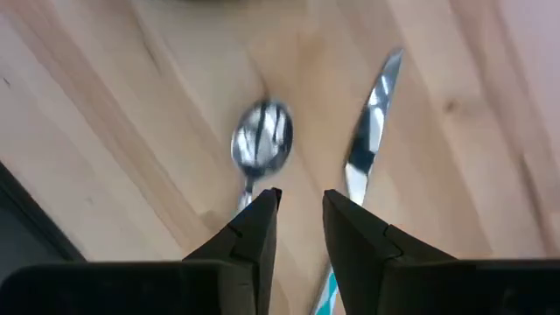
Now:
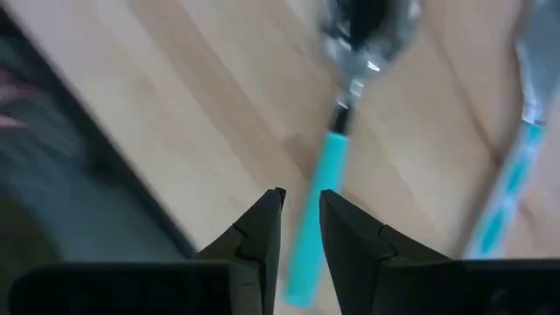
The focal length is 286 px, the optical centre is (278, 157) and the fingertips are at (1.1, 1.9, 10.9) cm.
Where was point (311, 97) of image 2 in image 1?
[224, 186]
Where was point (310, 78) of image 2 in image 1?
[224, 173]
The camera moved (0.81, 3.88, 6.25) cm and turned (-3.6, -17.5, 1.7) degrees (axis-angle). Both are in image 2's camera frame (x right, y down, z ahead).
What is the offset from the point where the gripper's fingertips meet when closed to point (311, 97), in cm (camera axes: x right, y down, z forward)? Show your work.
Match in image 1: (224, 186)
Lens distortion: small
Without the rotation = (224, 186) rotated by (3.6, 17.5, -1.7) degrees = (313, 168)
Disparity in y = 168 − 97 = 71 px
Pixels from centre = 168 − 157 = 11 px
Depth = (focal length × move down − pixels from centre × move ahead) / disparity = (286 × 3.88 − 11 × 6.25) / 71 = (1109.68 − 68.75) / 71 = 1040.93 / 71 = 14.7 cm
Right of the camera = (x − centre x) × depth / focal length = (311 − 278) × 14.7 / 286 = 1.7 cm
Down from the camera = (y − centre y) × depth / focal length = (97 − 157) × 14.7 / 286 = -3.1 cm
Offset = (right, down, depth) − fingertips = (1.7, -3.1, 14.7) − (1.1, 1.9, 10.9) = (0.6, -5.0, 3.8) cm
Between the fingers? no
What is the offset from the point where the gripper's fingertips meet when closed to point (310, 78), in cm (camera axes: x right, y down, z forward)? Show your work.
Match in image 1: (224, 173)
Lens distortion: small
Without the rotation = (224, 173) rotated by (3.6, 17.5, -1.7) degrees = (312, 155)
Disparity in y = 155 − 78 = 77 px
Pixels from centre = 155 − 157 = -2 px
Depth = (focal length × move down − pixels from centre × move ahead) / disparity = (286 × 3.88 − (-2) × 6.25) / 77 = (1109.68 − (-12.5)) / 77 = 1122.18 / 77 = 14.6 cm
Right of the camera = (x − centre x) × depth / focal length = (310 − 278) × 14.6 / 286 = 1.6 cm
Down from the camera = (y − centre y) × depth / focal length = (78 − 157) × 14.6 / 286 = -4.0 cm
Offset = (right, down, depth) − fingertips = (1.6, -4.0, 14.6) − (1.1, 1.9, 10.9) = (0.5, -5.9, 3.7) cm
Between the fingers? no
